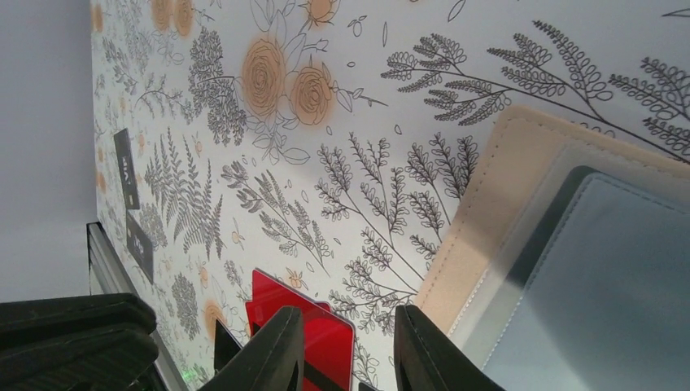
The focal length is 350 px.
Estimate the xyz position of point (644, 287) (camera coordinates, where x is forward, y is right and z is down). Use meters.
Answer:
(0.085, 0.074, 0.022)

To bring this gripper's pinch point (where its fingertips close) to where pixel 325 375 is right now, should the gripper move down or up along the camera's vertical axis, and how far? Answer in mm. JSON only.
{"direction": "down", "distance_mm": 60}

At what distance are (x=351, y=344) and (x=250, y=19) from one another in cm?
17.6

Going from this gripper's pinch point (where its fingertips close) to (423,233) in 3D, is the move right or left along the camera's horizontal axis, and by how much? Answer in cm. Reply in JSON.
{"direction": "right", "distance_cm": 2.7}

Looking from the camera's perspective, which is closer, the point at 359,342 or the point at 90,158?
the point at 359,342

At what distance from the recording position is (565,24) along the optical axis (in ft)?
0.302

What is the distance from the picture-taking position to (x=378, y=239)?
0.483 feet

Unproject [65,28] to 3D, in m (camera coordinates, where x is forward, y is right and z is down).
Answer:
(0.408, -0.331, -0.200)

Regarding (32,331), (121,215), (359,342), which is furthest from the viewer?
(121,215)

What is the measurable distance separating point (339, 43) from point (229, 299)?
0.623ft

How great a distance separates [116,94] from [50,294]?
416 millimetres

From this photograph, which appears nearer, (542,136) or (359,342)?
(542,136)

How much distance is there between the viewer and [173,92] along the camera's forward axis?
0.879 feet

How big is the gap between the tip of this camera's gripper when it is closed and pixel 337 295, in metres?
0.076

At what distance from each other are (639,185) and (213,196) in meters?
0.231

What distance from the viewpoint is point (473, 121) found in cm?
11.3

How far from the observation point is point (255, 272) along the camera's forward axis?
0.217 metres

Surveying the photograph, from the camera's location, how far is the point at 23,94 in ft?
1.361

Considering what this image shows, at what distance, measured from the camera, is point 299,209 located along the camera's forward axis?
181mm

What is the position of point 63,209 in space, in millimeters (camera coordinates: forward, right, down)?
(515, -421, 17)

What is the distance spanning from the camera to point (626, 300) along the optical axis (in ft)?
0.288

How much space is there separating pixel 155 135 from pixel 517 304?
0.309 metres

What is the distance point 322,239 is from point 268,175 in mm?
52

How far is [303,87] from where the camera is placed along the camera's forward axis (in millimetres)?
166

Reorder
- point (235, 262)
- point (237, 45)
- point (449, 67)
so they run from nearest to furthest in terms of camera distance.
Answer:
point (449, 67) < point (237, 45) < point (235, 262)

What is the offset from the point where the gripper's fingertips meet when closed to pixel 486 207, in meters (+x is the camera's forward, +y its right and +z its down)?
(0.016, 0.043, -0.031)

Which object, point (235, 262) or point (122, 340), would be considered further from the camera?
point (235, 262)
